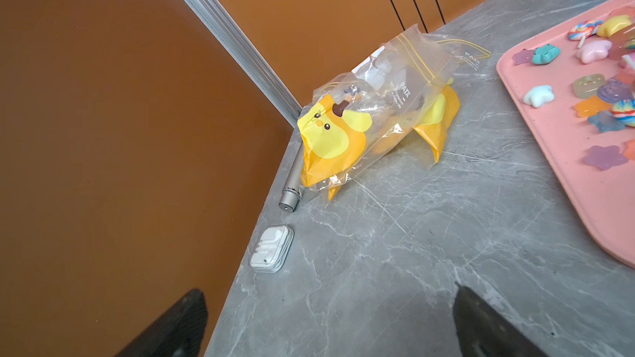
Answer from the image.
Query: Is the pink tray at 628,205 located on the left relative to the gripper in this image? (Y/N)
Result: N
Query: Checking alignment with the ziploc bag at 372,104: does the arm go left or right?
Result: right
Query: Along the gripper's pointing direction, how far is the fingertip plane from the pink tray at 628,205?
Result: about 7.2 cm
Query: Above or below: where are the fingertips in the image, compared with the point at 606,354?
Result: above
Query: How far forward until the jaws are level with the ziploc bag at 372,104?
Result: about 24.3 cm
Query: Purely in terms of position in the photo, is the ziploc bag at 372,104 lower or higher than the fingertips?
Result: higher
